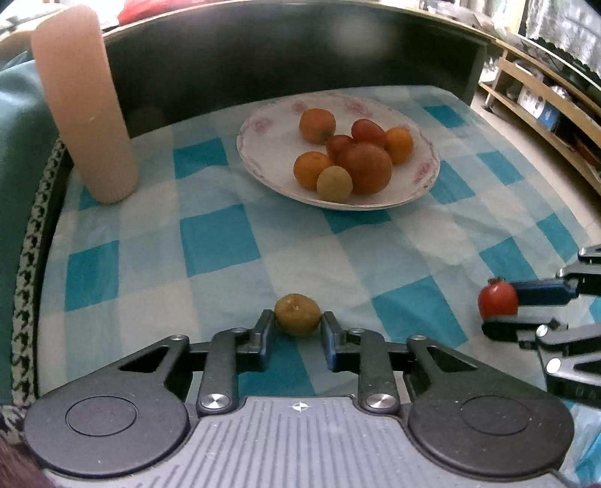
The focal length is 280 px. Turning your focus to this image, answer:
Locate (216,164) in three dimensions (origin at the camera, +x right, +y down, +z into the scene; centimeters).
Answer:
(-8.1, -8.6, 25.5)

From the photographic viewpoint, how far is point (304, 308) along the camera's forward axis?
0.480ft

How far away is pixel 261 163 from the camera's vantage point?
0.231 metres

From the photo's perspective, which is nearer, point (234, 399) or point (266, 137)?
point (234, 399)

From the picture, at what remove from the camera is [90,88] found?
13.7 cm

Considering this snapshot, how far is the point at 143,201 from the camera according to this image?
227 millimetres

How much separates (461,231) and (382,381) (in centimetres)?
19.5

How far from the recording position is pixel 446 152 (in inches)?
11.00

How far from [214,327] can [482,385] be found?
0.492ft

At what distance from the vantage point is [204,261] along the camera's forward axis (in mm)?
194

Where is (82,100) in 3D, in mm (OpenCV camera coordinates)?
(-161, -114, 137)

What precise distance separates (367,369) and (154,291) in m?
0.158

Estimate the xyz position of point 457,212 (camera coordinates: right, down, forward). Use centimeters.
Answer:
(14.6, -3.8, 22.8)

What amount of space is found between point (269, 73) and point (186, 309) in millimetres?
282

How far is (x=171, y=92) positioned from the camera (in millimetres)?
263

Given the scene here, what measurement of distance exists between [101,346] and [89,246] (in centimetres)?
9.6

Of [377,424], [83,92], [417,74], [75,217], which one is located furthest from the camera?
[417,74]

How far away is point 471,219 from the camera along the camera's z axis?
0.734 feet

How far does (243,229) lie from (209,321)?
2.97 inches

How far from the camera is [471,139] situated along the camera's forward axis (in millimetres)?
300

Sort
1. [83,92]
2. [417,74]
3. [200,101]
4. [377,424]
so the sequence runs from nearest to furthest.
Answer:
[377,424]
[83,92]
[200,101]
[417,74]

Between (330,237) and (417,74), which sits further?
(417,74)
